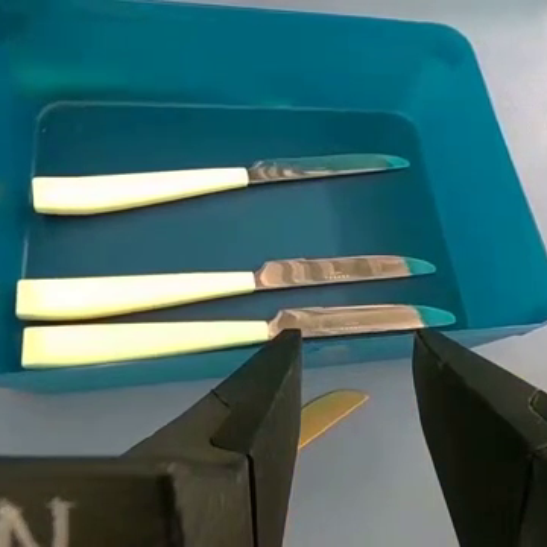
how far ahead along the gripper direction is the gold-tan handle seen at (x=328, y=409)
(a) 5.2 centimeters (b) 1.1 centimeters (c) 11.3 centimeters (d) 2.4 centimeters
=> (c)
